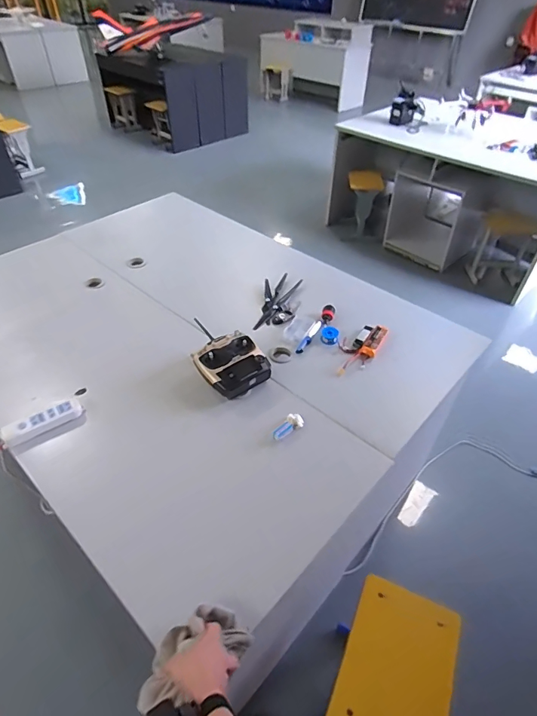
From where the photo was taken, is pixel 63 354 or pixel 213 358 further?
pixel 63 354

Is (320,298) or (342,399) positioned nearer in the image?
(342,399)

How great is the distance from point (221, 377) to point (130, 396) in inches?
10.50

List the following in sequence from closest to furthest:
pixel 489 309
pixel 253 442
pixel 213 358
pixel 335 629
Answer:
1. pixel 253 442
2. pixel 213 358
3. pixel 335 629
4. pixel 489 309

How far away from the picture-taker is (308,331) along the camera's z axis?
1.299 m

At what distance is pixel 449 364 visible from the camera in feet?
3.906

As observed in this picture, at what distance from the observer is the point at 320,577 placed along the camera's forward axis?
154.6 centimetres

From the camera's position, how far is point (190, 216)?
6.186ft

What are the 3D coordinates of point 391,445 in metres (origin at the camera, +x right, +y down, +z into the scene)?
(0.304, 0.216, 1.043)

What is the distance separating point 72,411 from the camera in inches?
41.11

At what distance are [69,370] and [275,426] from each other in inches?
34.31

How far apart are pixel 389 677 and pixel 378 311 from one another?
96.2 centimetres

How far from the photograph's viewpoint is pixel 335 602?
1.453 m

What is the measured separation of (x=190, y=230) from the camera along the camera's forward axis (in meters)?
1.863

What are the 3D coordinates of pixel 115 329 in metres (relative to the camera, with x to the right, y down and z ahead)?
(-0.551, -0.102, 1.518)

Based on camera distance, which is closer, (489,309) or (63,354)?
(63,354)

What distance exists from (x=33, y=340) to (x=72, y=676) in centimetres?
126.8

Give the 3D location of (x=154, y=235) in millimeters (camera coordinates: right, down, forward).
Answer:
(-513, -550, 1887)

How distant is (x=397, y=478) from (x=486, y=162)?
1.876 meters

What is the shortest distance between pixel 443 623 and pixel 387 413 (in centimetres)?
51.0

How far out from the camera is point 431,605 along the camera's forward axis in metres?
1.034

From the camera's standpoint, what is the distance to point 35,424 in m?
1.006

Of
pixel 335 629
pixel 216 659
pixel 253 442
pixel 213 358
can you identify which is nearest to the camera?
pixel 216 659
